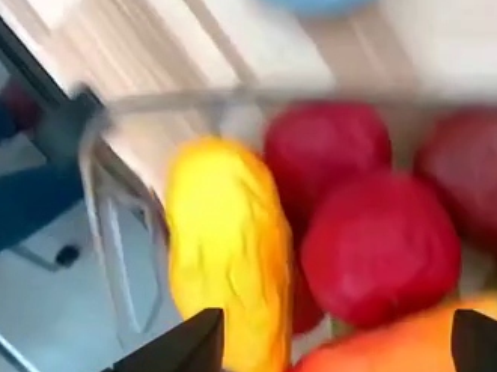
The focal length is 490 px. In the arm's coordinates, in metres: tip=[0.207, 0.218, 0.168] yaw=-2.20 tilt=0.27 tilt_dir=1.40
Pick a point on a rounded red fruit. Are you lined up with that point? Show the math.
Rounded red fruit: pixel (380, 249)
Going straight down, the gripper lands at: (381, 175)
Offset right in the image ≈ 0.003 m
Offset up in the image ≈ -0.020 m
Image right, in the arm's axes = (cos(yaw), sin(yaw)) = (cos(-2.20), sin(-2.20)) = (-0.589, -0.808)
Image up, in the arm's axes = (-sin(yaw), cos(yaw)) = (0.808, -0.589)
Move = offset right × image right + offset up × image up = 0.003 × (-0.589, -0.808) + (-0.020) × (0.808, -0.589) = (-0.018, 0.009) m
New position = tip + move = (0.207, 0.218) + (-0.018, 0.009) = (0.189, 0.227) m
Distance to move = √((-0.018)² + 0.009²) = 0.02012 m
Lined up (within 0.02 m)? 0.02012 ≥ 0.02, so no
